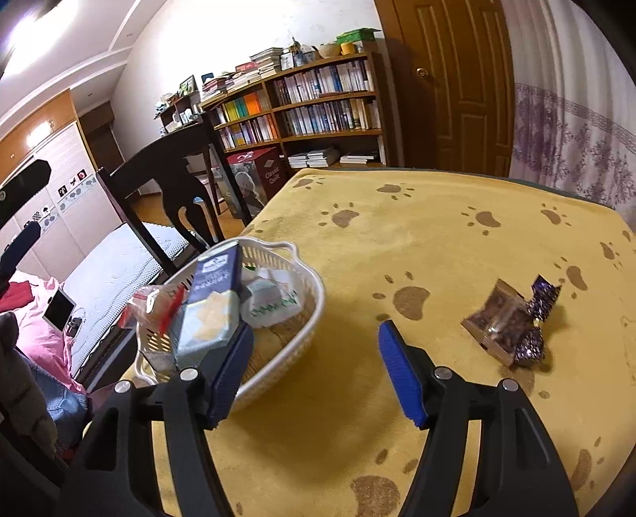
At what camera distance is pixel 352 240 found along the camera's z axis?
12.77 inches

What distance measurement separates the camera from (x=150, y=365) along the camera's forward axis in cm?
15.3

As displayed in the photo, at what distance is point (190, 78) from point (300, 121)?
160.4 centimetres

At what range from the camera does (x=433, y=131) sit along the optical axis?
1335mm

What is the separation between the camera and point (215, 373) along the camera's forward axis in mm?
76

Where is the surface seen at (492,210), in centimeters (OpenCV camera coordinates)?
(27.8, -8.1, 30.7)

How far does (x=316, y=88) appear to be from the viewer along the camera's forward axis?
4.420ft

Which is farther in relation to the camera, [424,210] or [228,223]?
[228,223]

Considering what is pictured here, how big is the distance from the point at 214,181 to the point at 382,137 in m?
1.63

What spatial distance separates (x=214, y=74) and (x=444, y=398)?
8.857 ft

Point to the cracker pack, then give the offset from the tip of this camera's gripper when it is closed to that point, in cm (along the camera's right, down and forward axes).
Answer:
(210, 306), offset (-8.6, -0.1, 5.2)

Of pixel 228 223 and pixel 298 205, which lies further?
pixel 228 223

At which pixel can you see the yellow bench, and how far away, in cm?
(437,238), 29.4 cm

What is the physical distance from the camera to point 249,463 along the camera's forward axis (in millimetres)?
149

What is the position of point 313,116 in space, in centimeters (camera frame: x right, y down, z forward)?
(-1.9, -103.5, 151.9)

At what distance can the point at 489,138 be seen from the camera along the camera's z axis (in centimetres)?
113.1

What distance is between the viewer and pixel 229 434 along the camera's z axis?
0.559ft

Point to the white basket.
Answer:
(306,318)

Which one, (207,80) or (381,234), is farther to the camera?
(207,80)

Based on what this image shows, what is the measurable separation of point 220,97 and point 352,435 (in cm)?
229.1
